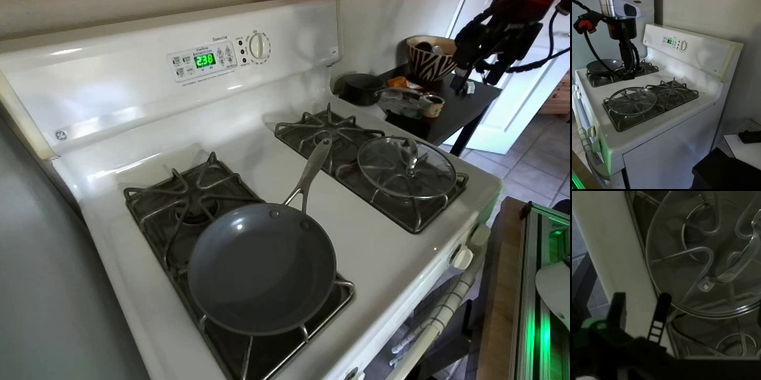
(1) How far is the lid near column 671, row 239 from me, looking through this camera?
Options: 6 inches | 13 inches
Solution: 13 inches
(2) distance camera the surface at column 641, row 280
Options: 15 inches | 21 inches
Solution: 15 inches
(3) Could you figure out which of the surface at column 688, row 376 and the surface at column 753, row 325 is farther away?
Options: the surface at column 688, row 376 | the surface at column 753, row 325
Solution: the surface at column 753, row 325
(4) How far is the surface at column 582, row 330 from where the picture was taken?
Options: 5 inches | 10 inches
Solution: 5 inches
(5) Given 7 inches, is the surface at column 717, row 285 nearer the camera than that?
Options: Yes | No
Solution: No
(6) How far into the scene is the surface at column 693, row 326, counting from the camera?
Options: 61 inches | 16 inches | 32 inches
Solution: 16 inches
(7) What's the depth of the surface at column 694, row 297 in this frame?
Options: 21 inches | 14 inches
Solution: 14 inches
